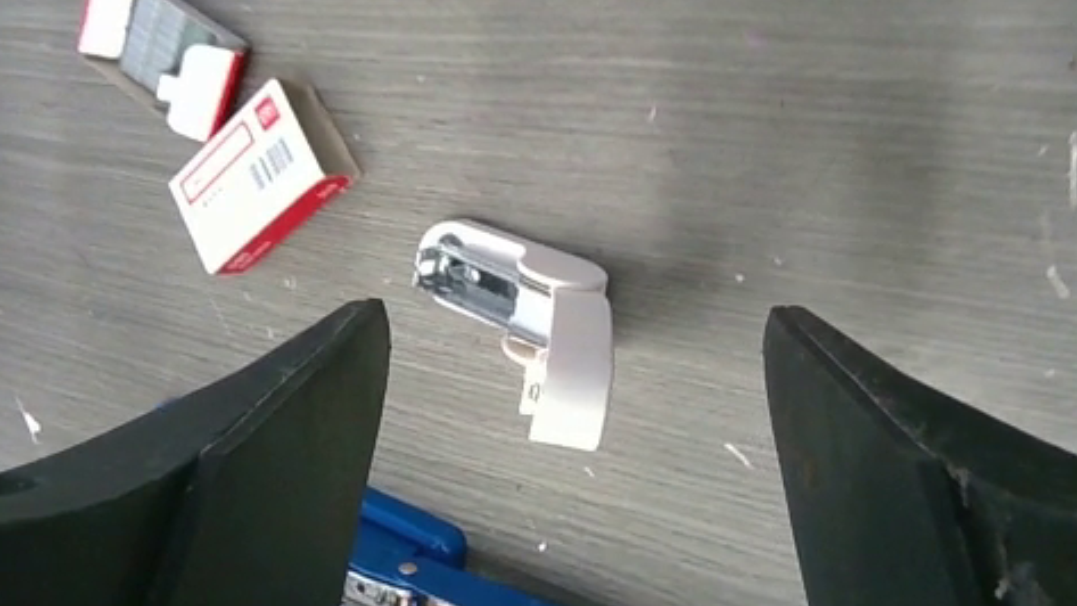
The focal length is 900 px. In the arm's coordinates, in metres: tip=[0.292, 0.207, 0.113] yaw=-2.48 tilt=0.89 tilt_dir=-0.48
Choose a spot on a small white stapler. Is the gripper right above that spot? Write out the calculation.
Small white stapler: at (524, 288)
Where the gripper would land: (756, 251)
Gap right in the image ≈ -0.061 m
Gap up in the image ≈ -0.012 m
Image right, in the arm's axes = (cos(yaw), sin(yaw)) = (cos(-2.48), sin(-2.48)) = (-0.789, -0.614)
Image up, in the arm's axes = (-sin(yaw), cos(yaw)) = (0.614, -0.789)
Move = gap right × image right + gap up × image up = -0.061 × (-0.789, -0.614) + (-0.012) × (0.614, -0.789) = (0.041, 0.047) m
Target = tip + move = (0.292, 0.207) + (0.041, 0.047) = (0.333, 0.254) m
Length of the move = √(0.041² + 0.047²) = 0.062 m
Lined up (within 0.02 m)? 0.062 ≥ 0.02, so no
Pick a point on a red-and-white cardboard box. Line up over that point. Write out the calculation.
Red-and-white cardboard box: at (276, 160)
Where the gripper would land: (756, 251)
Gap right in the image ≈ -0.155 m
Gap up in the image ≈ 0.023 m
Image right, in the arm's axes = (cos(yaw), sin(yaw)) = (cos(-2.48), sin(-2.48)) = (-0.789, -0.614)
Image up, in the arm's axes = (-sin(yaw), cos(yaw)) = (0.614, -0.789)
Move = gap right × image right + gap up × image up = -0.155 × (-0.789, -0.614) + 0.023 × (0.614, -0.789) = (0.136, 0.077) m
Target = tip + move = (0.292, 0.207) + (0.136, 0.077) = (0.428, 0.284) m
Length of the move = √(0.136² + 0.077²) = 0.156 m
Lined up to begin with (within 0.02 m)? 0.156 ≥ 0.02, so no
